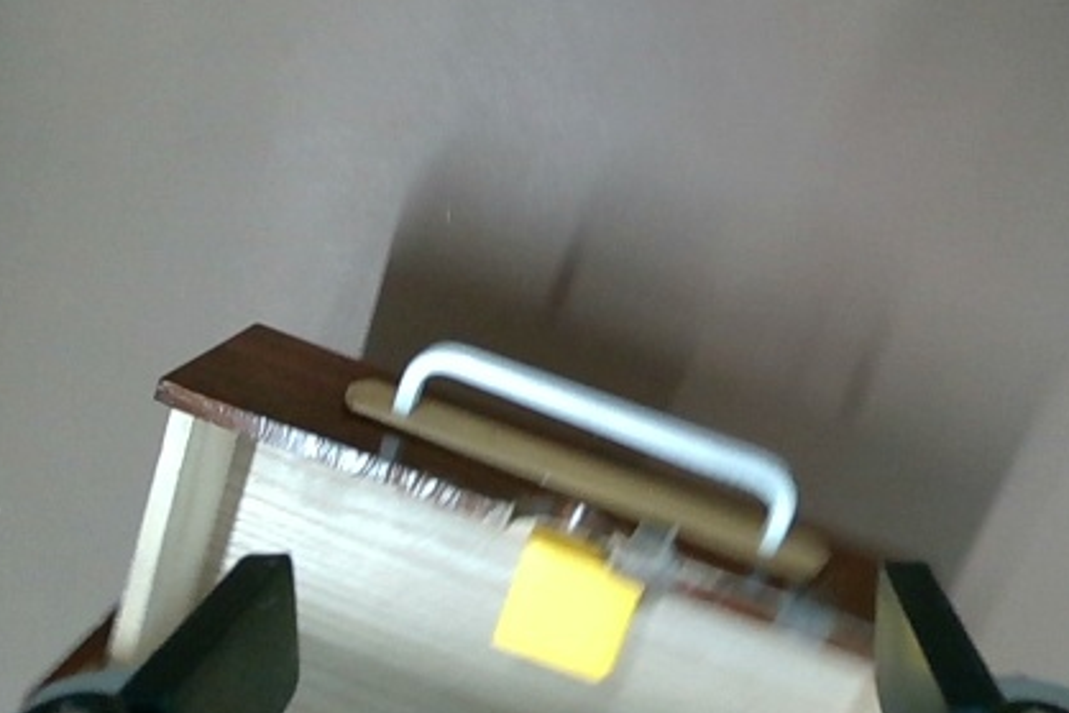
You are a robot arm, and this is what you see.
Treating the picture as a map oriented with south at the top, which is further south: the white handle or the yellow block at pixel (566, 617)?
the white handle
If the gripper ignored the item closer to the image's top edge, which of the white handle or the yellow block at pixel (566, 617) would it pick?
the yellow block
